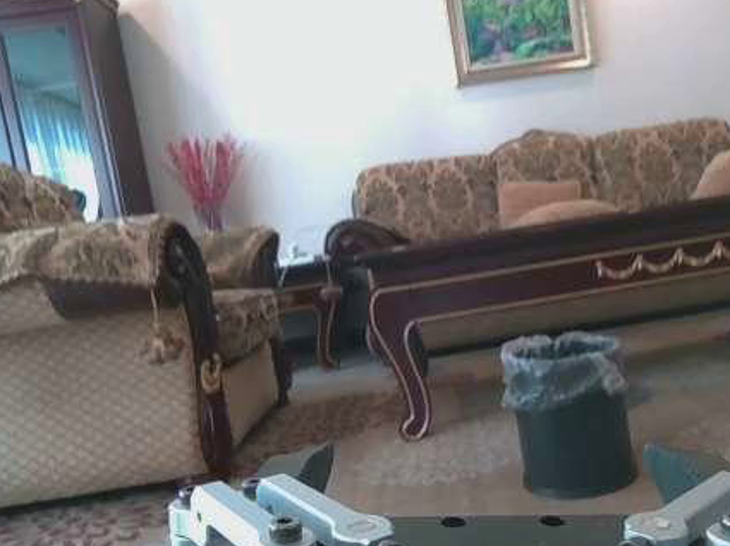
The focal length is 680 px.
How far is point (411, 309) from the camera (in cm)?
178.4
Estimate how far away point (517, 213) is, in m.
3.473
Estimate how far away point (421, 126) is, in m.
3.880
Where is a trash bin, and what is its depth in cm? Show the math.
Location: (562, 383)
Opposite edges: (517, 421), (623, 409)
Size in pixels = sqrt((623 - 517)^2 + (421 - 409)^2) = 107 px
True size ≈ 20.2 cm
Distance = focal length * true size / size in pixels = 680 * 20.2 / 107 = 128.4 cm
